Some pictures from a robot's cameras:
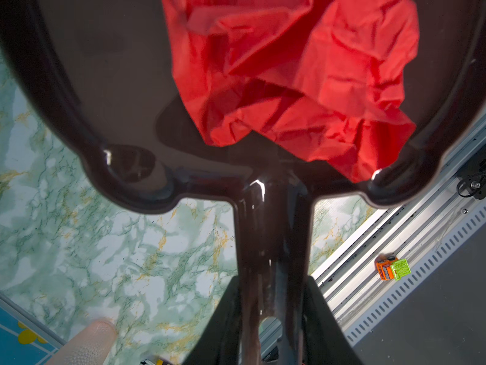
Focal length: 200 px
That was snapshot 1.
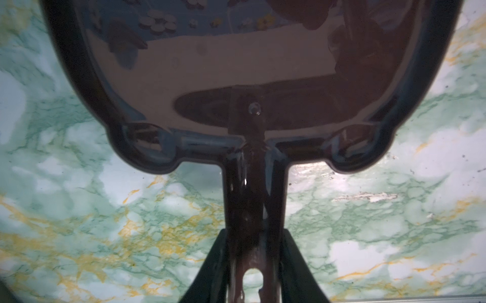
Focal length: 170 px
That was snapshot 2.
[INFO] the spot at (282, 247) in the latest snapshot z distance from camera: 7.4 cm
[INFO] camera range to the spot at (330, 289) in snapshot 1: 39.7 cm
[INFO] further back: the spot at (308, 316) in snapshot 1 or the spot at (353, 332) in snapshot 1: the spot at (353, 332) in snapshot 1
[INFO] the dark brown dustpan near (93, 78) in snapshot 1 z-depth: 7.3 cm
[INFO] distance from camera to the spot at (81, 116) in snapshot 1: 7.6 cm
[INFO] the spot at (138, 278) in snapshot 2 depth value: 15.5 cm
